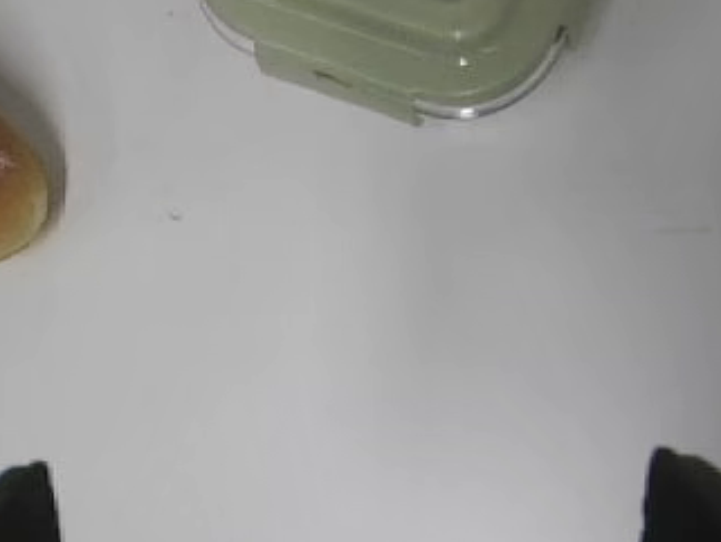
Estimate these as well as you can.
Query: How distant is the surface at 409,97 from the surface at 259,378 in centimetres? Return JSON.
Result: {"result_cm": 10.1}
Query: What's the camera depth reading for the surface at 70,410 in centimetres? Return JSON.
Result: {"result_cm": 34.1}
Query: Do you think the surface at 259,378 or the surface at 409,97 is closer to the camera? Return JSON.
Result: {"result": "surface at 409,97"}
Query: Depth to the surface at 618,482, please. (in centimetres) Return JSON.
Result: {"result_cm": 30.6}
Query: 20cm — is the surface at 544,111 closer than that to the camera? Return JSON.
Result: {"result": false}
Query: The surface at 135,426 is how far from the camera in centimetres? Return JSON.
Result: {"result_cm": 33.6}
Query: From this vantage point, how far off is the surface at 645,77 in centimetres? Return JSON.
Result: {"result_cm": 32.2}
